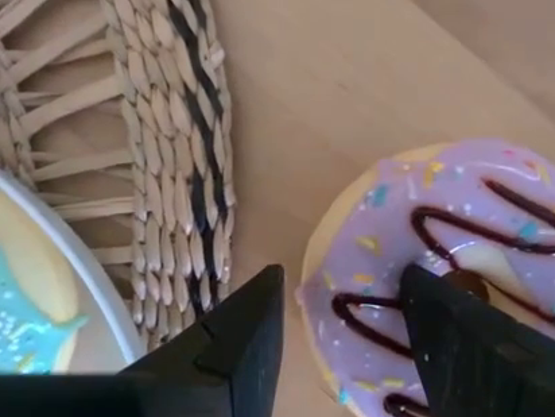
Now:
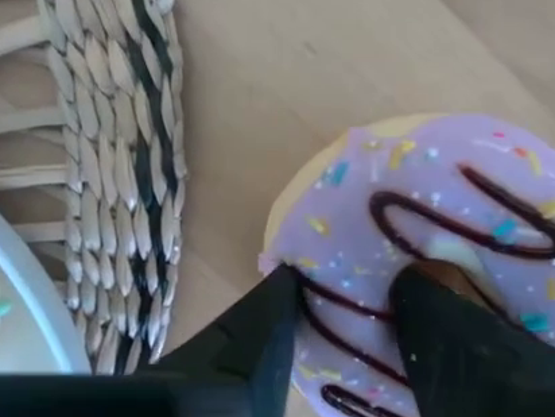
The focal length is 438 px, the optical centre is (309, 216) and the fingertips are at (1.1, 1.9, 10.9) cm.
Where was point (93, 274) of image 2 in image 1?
[155, 292]
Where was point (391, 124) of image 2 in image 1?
[419, 151]
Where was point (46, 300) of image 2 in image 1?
[117, 312]
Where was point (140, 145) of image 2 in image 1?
[196, 178]
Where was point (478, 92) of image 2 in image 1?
[497, 118]
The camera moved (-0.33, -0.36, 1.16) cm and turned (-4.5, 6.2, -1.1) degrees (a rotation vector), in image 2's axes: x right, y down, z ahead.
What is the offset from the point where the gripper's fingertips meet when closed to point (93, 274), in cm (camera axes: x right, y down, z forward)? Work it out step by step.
Match in image 1: (155, 292)
Lens distortion: small
With the camera's turn undone = (155, 292) rotated by (4.5, -6.2, 1.1) degrees = (100, 256)
Disparity in y = 256 - 274 = -18 px
Pixels from centre = 256 - 216 = 40 px
Depth = (focal length * move down - pixels from centre * move ahead) / disparity = (438 * (-0.36) - 40 * 1.16) / (-18) = (-157.68 - 46.4) / (-18) = -204.08 / (-18) = 11.3 cm
Right of the camera = (x - centre x) * depth / focal length = (93 - 309) * 11.3 / 438 = -5.6 cm
Down from the camera = (y - centre y) * depth / focal length = (274 - 216) * 11.3 / 438 = 1.5 cm
From the fingertips = (right, down, depth) - fingertips = (-5.6, 1.5, 11.3) - (1.1, 1.9, 10.9) = (-6.7, -0.4, 0.4) cm
Between the fingers? no
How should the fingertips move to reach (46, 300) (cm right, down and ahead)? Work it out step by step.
Match in image 1: (117, 312)
Lens distortion: small
With the camera's turn undone = (117, 312) rotated by (4.5, -6.2, 1.1) degrees = (59, 276)
Disparity in y = 276 - 300 = -24 px
Pixels from centre = 276 - 216 = 60 px
Depth = (focal length * move down - pixels from centre * move ahead) / disparity = (438 * (-0.36) - 60 * 1.16) / (-24) = (-157.68 - 69.6) / (-24) = -227.28 / (-24) = 9.5 cm
Right of the camera = (x - centre x) * depth / focal length = (46 - 309) * 9.5 / 438 = -5.7 cm
Down from the camera = (y - centre y) * depth / focal length = (300 - 216) * 9.5 / 438 = 1.8 cm
From the fingertips = (right, down, depth) - fingertips = (-5.7, 1.8, 9.5) - (1.1, 1.9, 10.9) = (-6.8, -0.1, -1.4) cm
Between the fingers? no
